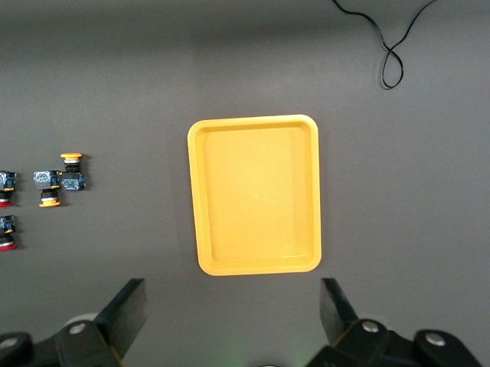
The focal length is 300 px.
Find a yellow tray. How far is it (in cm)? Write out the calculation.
Pixel: (256, 176)
Opposite edges: (251, 118), (259, 273)
Span in the image = sqrt((259 - 251)**2 + (273 - 118)**2) = 155 px
Physical span ~ 33.4 cm
Depth = focal length * physical span / span in the image = 300 * 33.4 / 155 = 64.6 cm
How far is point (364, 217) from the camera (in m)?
0.65
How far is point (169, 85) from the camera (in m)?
0.62
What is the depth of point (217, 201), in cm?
65.2
